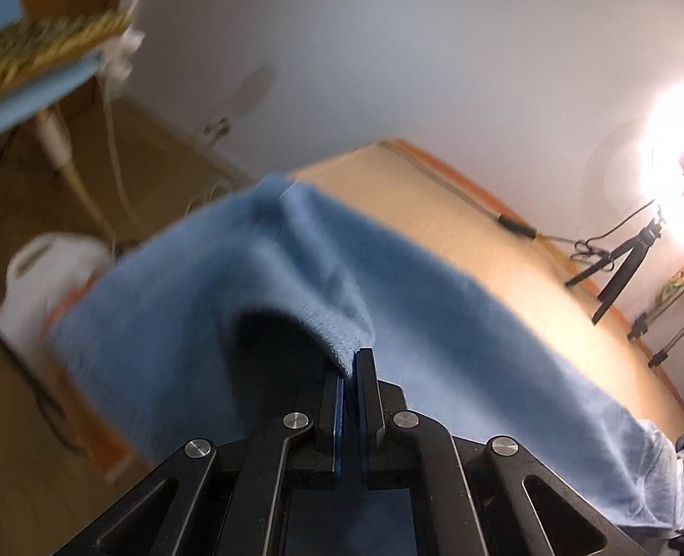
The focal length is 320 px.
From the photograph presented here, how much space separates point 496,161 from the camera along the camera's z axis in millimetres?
497

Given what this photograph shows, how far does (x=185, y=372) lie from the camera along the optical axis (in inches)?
5.02

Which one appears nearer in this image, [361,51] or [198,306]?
[198,306]

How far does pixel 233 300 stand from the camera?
14.0cm

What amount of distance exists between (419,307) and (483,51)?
1.627 ft

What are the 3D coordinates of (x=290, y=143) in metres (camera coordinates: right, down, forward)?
(-0.123, -0.320, 0.692)

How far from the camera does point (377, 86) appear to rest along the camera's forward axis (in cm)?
52.8

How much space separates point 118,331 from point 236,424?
0.08m

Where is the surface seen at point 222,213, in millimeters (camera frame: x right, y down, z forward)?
(-74, -40, 183)

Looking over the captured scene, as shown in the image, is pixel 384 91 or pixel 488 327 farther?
pixel 384 91

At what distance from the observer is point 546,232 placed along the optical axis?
0.52 metres

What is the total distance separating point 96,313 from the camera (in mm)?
126

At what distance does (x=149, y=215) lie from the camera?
62.2 centimetres

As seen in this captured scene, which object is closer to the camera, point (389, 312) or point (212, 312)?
point (212, 312)

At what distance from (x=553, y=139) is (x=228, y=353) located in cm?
57.5

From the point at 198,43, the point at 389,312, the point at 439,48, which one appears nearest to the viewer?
the point at 389,312

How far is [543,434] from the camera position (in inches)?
6.06

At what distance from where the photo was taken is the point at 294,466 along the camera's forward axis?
64mm

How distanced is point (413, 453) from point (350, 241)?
0.515 feet

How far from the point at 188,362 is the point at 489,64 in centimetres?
58.8

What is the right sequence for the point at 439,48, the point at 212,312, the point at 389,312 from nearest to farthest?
1. the point at 212,312
2. the point at 389,312
3. the point at 439,48

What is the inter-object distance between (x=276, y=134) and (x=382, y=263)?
2.055 feet

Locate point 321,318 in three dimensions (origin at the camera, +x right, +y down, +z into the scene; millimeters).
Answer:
(-8, 17, 131)
